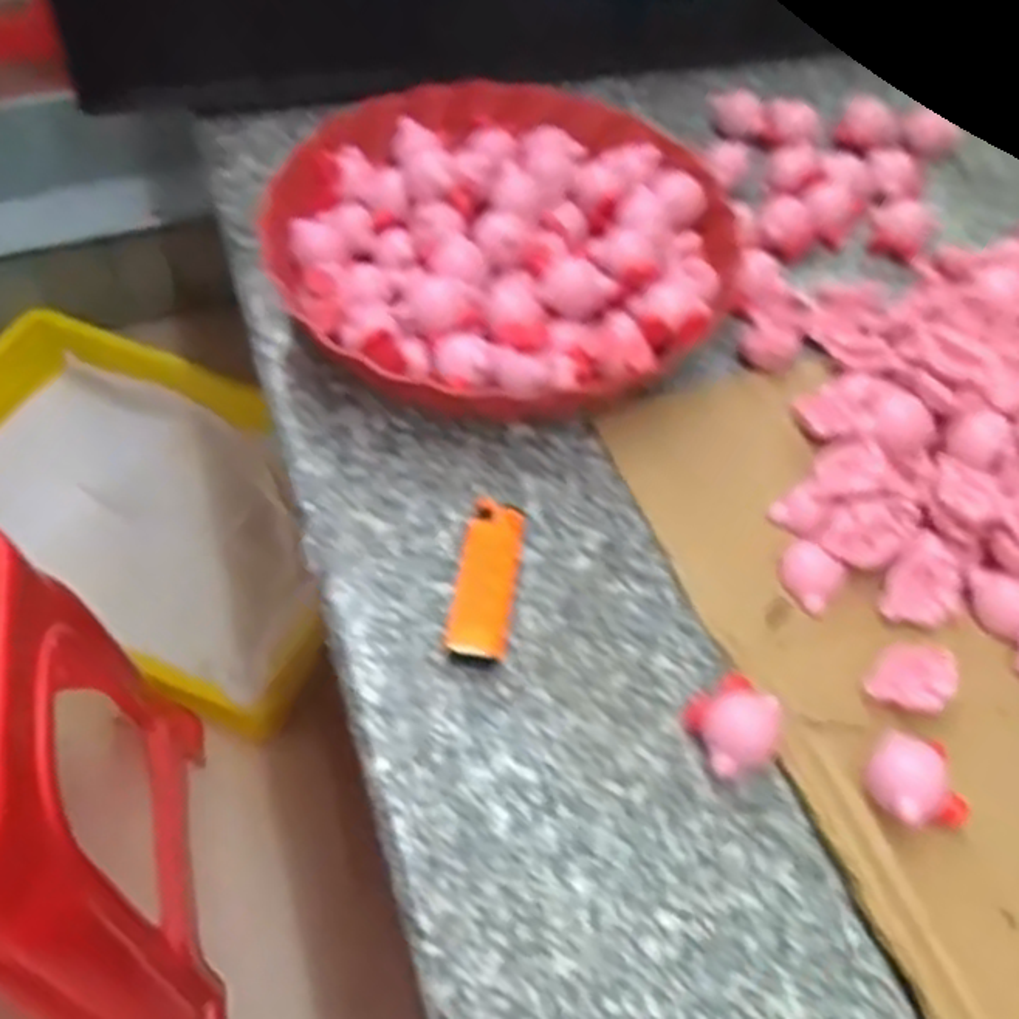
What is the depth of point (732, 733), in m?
0.399
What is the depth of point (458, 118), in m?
0.518
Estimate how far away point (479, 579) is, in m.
0.441
